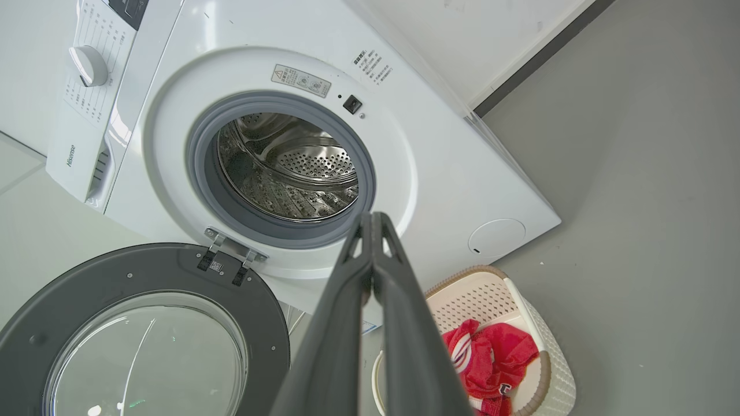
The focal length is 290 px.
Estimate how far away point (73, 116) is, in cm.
45.1
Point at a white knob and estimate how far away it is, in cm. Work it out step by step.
Position in the image: (88, 65)
Opposite edges: (78, 70), (103, 58)
Size in the image = √((103 - 78)² + (70 - 58)²) = 28 px
Physical size ≈ 3.8 cm
Distance = focal length · physical size / size in the image = 290 · 3.8 / 28 = 39.4 cm
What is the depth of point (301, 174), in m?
0.906
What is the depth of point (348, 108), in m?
0.435
